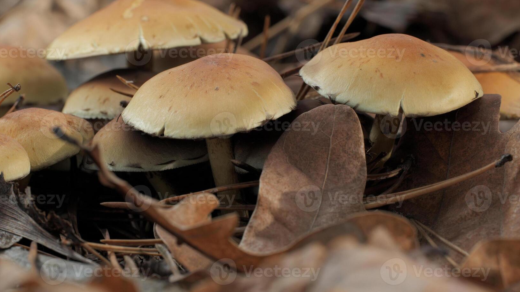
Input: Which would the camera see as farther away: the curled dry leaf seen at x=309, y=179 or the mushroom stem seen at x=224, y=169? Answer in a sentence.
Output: Out of the curled dry leaf seen at x=309, y=179 and the mushroom stem seen at x=224, y=169, the one further from the camera is the mushroom stem.
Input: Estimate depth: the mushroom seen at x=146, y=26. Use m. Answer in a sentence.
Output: The camera's distance to the mushroom seen at x=146, y=26 comes out to 0.191 metres.
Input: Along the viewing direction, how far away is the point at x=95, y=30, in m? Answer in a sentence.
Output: Measured from the camera, the point at x=95, y=30 is 0.197 metres away.
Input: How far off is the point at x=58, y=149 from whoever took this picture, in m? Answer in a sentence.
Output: The distance between the lens and the point at x=58, y=149 is 0.164 metres.
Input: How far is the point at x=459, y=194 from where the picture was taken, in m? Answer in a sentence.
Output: Measured from the camera, the point at x=459, y=194 is 0.150 metres away.
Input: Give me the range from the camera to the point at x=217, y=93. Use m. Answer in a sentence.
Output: From the look of it, the point at x=217, y=93 is 0.147 metres from the camera.
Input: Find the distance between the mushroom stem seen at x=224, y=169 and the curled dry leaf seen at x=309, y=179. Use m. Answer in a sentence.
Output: Taking depth into account, the mushroom stem seen at x=224, y=169 and the curled dry leaf seen at x=309, y=179 are 0.031 metres apart.
